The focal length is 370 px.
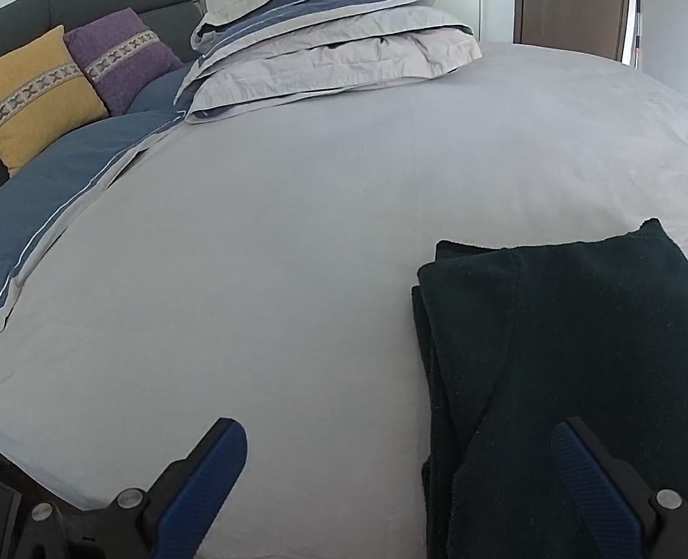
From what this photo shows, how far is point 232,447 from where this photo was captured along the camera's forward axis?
96mm

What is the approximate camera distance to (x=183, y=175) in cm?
50.0

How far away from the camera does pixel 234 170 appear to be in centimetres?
47.0

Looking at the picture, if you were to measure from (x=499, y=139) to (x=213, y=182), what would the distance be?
14.79 inches

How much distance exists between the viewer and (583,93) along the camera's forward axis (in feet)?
1.913

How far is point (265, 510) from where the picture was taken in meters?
0.167

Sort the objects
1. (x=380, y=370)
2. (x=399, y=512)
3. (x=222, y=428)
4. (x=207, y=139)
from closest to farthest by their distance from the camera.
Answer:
1. (x=222, y=428)
2. (x=399, y=512)
3. (x=380, y=370)
4. (x=207, y=139)

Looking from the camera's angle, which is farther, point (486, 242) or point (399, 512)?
point (486, 242)

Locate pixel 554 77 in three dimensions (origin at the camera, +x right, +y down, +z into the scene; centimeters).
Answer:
(46.8, -49.1, 67.6)

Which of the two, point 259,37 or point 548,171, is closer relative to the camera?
point 548,171

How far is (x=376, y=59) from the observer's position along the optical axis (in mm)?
626

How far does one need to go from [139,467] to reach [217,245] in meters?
0.215

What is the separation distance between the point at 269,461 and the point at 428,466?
0.088 meters

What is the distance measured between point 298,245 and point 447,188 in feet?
0.519

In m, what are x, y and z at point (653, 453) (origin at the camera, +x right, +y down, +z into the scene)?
(0.159, 0.089, 0.127)

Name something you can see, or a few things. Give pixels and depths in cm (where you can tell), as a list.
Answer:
- dark green garment (585, 394): 16.3 cm
- blue pillow (45, 225)
- folded duvet (330, 43): 64.3 cm

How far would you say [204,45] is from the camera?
76.1cm

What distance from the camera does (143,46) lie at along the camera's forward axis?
0.866 m
